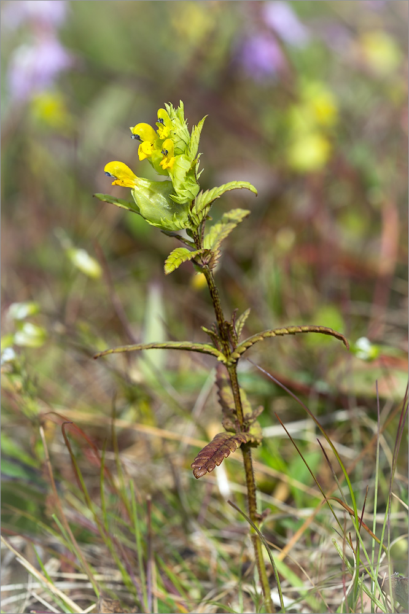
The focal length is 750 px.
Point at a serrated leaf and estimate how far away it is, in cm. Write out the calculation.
Location: (166, 346)
Opposite edges: (97, 352), (223, 353)
Span in the image = √((223 - 97)² + (353 - 352)²) = 126 px
Actual span ≈ 2.7 cm
Distance = focal length × actual span / span in the image = 750 × 2.7 / 126 = 16.1 cm
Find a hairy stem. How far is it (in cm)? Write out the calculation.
Location: (240, 419)
Opposite edges: (197, 234), (271, 612)
Span in the image = √((271 - 197)² + (612 - 234)²) = 385 px
Actual span ≈ 8.8 cm
Distance = focal length × actual span / span in the image = 750 × 8.8 / 385 = 17.1 cm
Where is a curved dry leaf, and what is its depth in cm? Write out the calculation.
Location: (285, 332)
Opposite edges: (230, 355), (341, 333)
Span in the image = √((341 - 230)² + (355 - 333)²) = 113 px
Actual span ≈ 2.4 cm
Distance = focal length × actual span / span in the image = 750 × 2.4 / 113 = 15.9 cm
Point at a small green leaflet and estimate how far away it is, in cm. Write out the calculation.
Location: (212, 196)
Opposite edges: (190, 212), (247, 181)
Span in the image = √((247 - 190)² + (212 - 181)²) = 65 px
Actual span ≈ 1.4 cm
Distance = focal length × actual span / span in the image = 750 × 1.4 / 65 = 16.2 cm
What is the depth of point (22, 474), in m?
0.223
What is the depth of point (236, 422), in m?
0.173
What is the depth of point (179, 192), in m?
0.154
